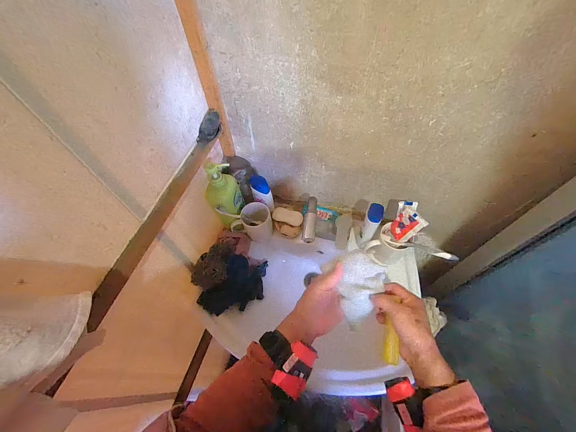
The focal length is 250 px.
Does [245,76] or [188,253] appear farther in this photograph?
[188,253]

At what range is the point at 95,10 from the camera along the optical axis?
0.312 meters

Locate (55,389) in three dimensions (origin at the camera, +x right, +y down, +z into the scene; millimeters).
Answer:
(-311, 232, 333)

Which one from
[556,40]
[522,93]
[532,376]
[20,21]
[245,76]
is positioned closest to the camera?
[20,21]

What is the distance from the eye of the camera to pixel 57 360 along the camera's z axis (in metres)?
0.267

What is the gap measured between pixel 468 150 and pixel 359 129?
0.221 metres

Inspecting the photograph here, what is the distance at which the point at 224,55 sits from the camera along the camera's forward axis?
492mm

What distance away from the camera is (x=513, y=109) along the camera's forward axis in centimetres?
41.6

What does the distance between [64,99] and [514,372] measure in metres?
1.039

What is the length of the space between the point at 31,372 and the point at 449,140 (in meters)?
0.696

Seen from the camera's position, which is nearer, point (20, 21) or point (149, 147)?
point (20, 21)

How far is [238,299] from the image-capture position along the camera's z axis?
698mm

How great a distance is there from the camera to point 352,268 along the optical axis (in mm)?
438

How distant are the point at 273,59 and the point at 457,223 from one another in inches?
24.47

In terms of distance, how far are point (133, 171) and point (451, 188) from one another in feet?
2.208

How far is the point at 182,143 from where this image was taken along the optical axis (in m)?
0.521

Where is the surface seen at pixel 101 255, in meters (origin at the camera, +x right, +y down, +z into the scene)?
(-0.295, 0.063, 0.392)

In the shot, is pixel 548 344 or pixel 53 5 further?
pixel 548 344

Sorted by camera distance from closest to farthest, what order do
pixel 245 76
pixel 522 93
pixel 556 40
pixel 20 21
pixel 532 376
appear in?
pixel 20 21 < pixel 556 40 < pixel 522 93 < pixel 245 76 < pixel 532 376

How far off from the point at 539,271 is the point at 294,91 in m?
0.747

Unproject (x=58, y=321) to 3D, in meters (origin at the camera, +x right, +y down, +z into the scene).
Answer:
(-0.247, 0.113, 0.268)

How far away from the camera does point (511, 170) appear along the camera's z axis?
0.500m

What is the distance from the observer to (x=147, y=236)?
1.484 feet
